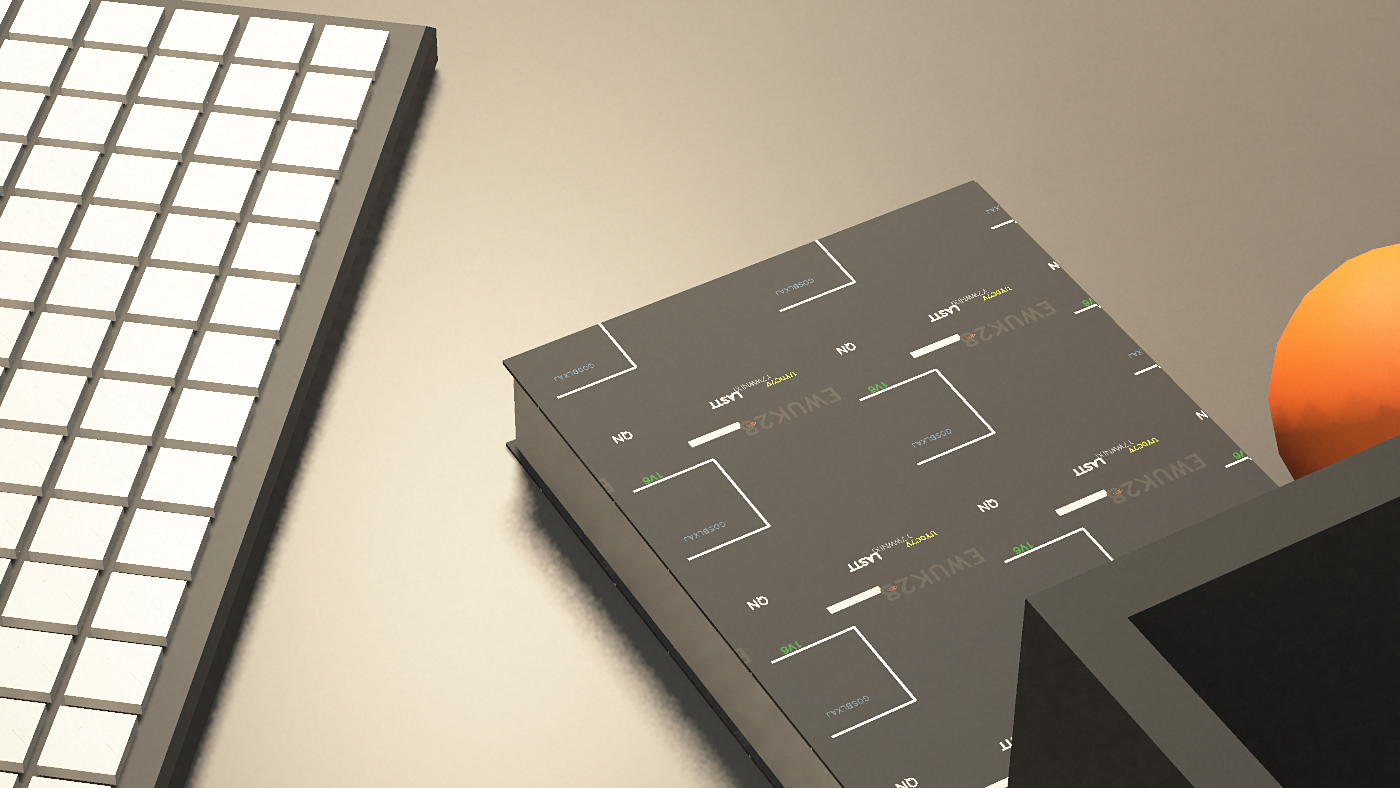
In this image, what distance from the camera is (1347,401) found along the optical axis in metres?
0.762

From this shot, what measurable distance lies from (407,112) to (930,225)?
0.450ft

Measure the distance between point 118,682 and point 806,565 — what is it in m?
0.142

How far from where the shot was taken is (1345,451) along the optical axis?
0.764m

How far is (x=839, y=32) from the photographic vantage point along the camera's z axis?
3.053 feet

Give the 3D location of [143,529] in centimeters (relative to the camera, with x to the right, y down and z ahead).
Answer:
(-11.8, 2.9, 77.6)

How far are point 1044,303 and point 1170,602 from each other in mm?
269

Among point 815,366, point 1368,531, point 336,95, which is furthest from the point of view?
point 336,95

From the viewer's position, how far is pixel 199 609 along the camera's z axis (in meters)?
0.764

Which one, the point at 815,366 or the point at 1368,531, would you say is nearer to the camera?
the point at 1368,531

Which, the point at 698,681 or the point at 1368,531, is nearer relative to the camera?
the point at 1368,531

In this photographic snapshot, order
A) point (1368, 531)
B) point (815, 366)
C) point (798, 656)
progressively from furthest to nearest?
point (815, 366) → point (798, 656) → point (1368, 531)

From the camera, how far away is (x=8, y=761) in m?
0.729

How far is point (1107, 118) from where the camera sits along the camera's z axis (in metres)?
0.906

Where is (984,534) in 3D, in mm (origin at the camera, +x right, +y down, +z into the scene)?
(59, 29, 764)

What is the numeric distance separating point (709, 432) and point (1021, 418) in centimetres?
6.7

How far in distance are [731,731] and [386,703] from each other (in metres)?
0.072

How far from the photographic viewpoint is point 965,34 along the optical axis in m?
0.930

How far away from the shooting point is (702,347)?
2.643ft

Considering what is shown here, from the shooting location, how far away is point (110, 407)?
804mm

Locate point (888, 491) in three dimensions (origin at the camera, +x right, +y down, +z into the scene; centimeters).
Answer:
(4.0, 2.1, 77.3)

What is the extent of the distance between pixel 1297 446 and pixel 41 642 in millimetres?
265
